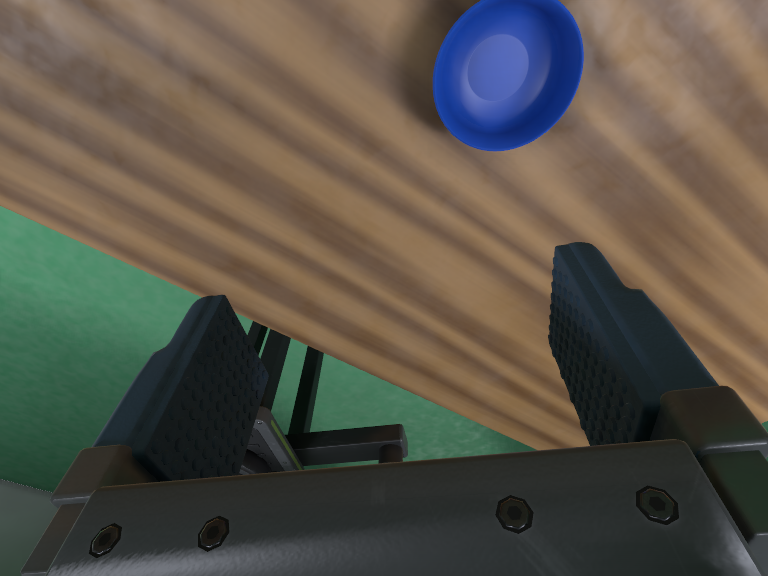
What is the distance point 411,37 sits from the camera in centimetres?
30.4

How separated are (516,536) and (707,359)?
58.8 cm

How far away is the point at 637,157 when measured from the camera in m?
0.35

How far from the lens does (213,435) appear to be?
11.0 cm

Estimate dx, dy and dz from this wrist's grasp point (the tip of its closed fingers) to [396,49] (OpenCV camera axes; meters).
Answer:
(0.006, -0.185, 0.178)

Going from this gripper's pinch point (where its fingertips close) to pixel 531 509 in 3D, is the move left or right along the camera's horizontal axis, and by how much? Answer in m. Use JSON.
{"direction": "right", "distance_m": 0.017}

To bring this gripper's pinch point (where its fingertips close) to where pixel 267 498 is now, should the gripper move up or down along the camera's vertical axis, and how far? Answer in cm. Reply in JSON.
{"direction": "down", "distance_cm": 2.3}

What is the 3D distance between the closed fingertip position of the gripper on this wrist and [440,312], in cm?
34.3

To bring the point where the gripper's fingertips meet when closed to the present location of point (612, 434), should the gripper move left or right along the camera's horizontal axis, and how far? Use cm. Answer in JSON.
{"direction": "right", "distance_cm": 4.6}

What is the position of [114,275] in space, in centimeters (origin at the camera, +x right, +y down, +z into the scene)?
(-96.8, -4.5, 150.9)

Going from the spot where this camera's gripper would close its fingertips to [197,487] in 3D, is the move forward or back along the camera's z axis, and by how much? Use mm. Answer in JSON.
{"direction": "back", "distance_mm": 63}

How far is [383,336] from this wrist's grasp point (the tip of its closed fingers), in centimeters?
36.5

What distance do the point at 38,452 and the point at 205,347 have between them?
295.3 centimetres

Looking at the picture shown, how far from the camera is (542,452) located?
0.06 meters

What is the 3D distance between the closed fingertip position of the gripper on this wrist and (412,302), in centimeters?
33.0

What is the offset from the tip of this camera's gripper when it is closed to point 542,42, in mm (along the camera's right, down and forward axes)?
(109, -182, 164)

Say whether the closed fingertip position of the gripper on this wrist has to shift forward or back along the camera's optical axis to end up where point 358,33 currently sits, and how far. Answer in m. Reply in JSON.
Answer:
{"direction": "forward", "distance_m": 0.173}

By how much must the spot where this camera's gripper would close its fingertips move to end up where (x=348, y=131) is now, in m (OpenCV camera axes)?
(-0.032, -0.139, 0.216)

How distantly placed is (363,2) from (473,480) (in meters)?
0.33

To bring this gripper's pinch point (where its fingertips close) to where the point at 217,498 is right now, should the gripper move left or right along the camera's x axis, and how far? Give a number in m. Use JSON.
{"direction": "left", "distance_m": 0.029}
